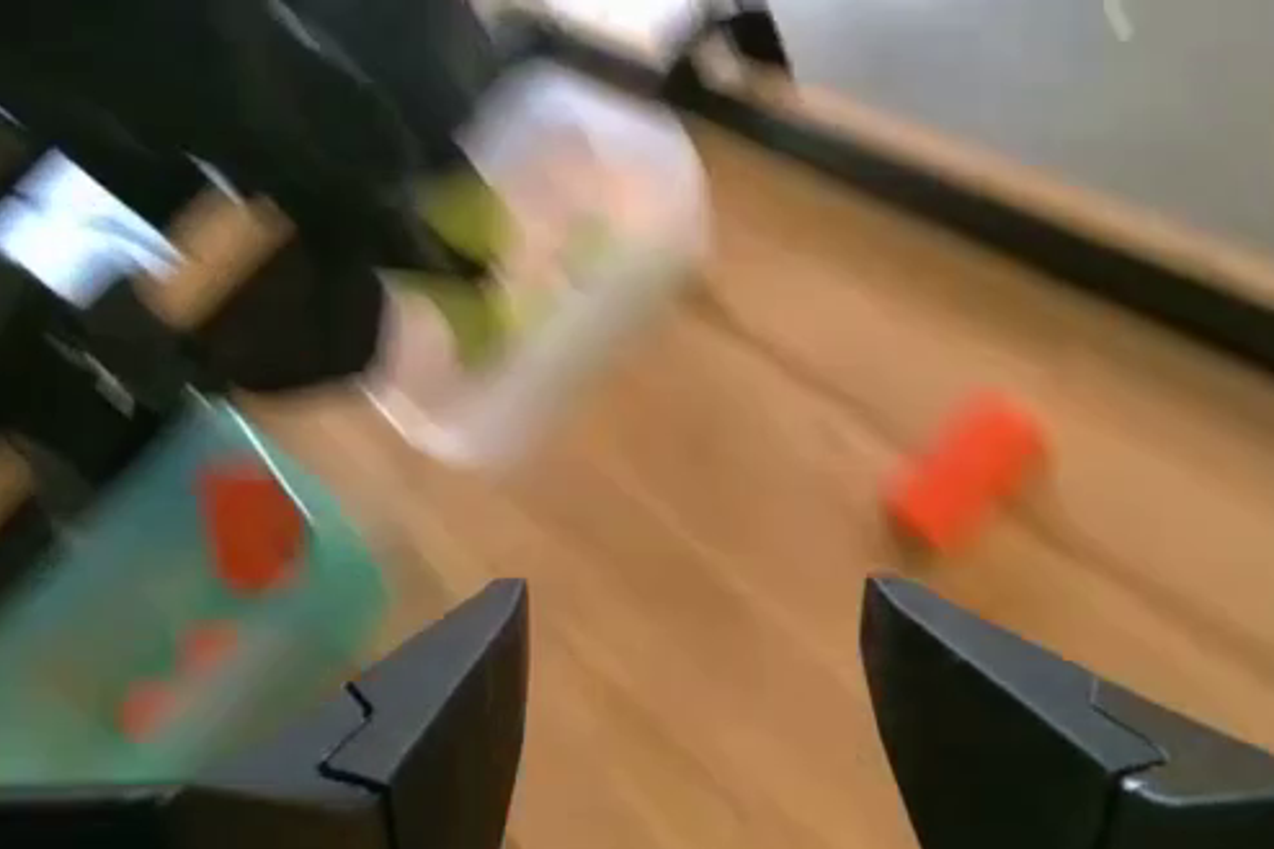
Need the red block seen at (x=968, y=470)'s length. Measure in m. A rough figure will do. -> 0.07 m
